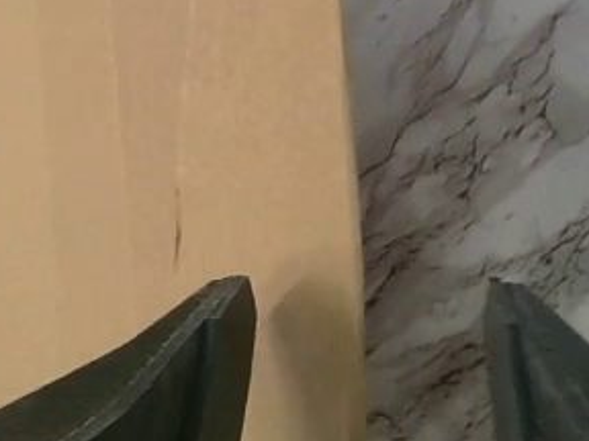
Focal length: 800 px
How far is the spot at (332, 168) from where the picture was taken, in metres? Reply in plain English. Measured from the camera, the spot at (332, 168) is 0.149 metres away.
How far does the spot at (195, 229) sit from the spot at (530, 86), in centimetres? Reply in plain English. A string stretched from the spot at (530, 86) to the spot at (195, 229) would measure 15.8 centimetres.
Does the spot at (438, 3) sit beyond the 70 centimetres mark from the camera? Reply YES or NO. NO
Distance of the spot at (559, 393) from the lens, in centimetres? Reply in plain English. From the lens, the spot at (559, 393) is about 9.1 centimetres away.
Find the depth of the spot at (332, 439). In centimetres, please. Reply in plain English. The spot at (332, 439) appears at a camera distance of 14.8 centimetres.
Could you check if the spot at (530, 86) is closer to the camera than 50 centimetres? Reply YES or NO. YES
